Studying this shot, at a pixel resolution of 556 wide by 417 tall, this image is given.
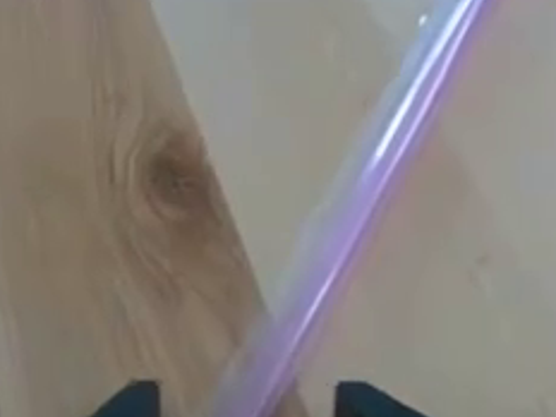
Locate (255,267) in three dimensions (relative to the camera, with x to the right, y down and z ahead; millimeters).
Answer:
(-4, 9, 120)

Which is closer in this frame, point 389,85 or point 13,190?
point 13,190

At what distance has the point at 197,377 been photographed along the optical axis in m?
0.107

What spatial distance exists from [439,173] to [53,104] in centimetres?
6.7

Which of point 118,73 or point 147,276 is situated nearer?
point 147,276

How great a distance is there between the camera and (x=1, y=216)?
0.117 m

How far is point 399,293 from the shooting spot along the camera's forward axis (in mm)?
120

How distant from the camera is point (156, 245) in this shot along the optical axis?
119 millimetres

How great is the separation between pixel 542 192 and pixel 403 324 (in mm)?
37

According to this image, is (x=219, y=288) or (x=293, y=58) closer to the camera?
(x=219, y=288)

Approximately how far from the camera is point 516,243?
0.424ft

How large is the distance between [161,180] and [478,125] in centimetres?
5.7

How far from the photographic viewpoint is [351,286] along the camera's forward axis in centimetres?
12.0

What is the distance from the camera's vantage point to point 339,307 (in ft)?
0.386

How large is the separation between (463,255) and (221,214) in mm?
39

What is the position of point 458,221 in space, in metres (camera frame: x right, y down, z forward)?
(0.029, 0.002, 0.130)

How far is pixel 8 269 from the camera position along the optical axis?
11.2 cm

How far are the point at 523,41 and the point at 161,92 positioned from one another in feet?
0.233

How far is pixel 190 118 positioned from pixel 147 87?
0.010 metres

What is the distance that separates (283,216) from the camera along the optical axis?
126 millimetres

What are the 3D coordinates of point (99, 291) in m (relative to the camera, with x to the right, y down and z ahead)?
(-0.027, 0.012, 0.112)
